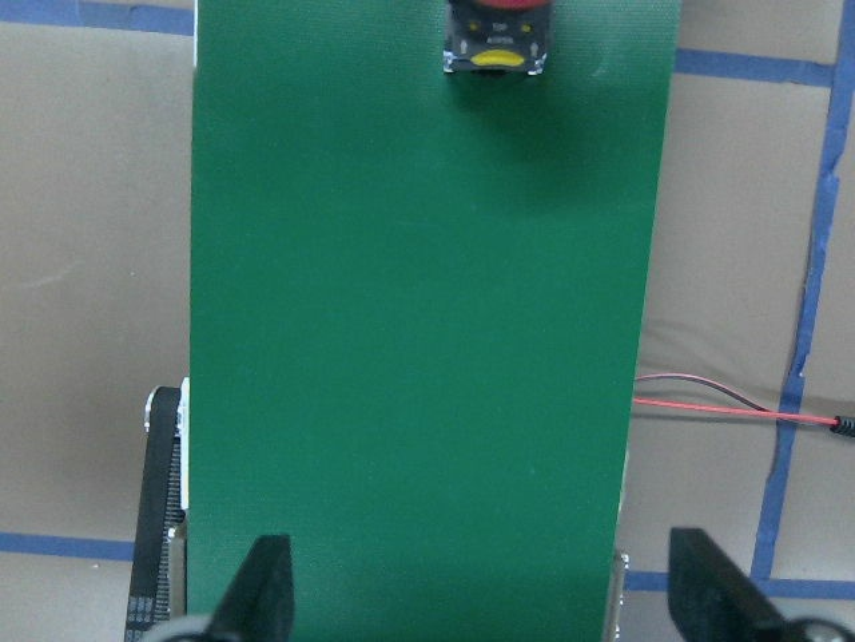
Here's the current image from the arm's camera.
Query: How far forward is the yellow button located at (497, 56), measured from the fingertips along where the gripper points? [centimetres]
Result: approximately 2.8 centimetres
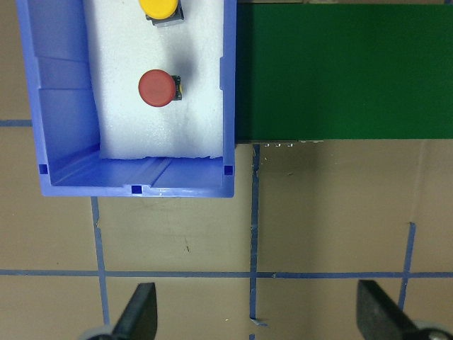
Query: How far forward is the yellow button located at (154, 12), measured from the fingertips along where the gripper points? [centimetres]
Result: approximately 18.7 centimetres
